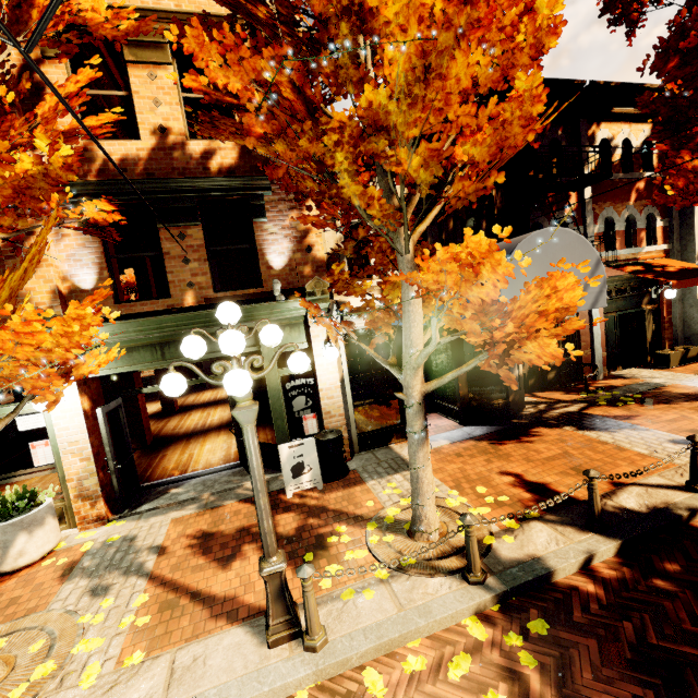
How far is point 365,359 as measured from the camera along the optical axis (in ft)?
27.8

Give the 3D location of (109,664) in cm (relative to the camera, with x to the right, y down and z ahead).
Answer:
(-262, 345, 381)

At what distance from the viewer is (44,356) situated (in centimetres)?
305

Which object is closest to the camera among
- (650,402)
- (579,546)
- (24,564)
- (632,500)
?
(579,546)

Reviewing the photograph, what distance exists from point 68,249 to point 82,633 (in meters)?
6.06

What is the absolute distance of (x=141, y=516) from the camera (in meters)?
6.94

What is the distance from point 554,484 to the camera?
6.08 m

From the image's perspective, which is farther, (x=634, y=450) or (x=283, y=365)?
(x=283, y=365)

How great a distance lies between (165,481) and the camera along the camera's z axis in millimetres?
8172

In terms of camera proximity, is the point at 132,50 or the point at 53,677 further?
the point at 132,50

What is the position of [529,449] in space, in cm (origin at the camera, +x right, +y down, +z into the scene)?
(388, 217, 750)

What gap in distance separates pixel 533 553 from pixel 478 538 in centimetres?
71

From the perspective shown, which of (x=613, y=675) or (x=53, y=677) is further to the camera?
(x=53, y=677)

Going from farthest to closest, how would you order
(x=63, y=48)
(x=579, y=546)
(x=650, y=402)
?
1. (x=650, y=402)
2. (x=579, y=546)
3. (x=63, y=48)

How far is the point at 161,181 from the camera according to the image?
21.7ft

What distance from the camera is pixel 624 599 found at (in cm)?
389

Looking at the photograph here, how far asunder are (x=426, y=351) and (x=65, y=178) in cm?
415

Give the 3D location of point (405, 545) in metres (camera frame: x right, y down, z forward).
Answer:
(0.81, 2.83, 5.02)

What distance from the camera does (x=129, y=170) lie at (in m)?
6.64

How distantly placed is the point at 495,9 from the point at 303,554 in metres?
6.85

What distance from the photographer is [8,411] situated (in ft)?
20.8

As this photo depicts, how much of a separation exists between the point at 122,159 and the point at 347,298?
17.0ft

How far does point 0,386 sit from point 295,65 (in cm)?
441
